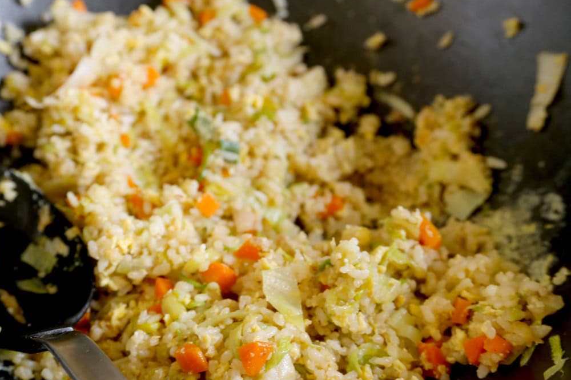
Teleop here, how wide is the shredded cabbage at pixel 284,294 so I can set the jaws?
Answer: 14 mm
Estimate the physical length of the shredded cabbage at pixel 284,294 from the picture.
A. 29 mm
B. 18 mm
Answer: A.
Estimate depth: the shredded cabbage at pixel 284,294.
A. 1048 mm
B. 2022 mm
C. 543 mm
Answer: C.
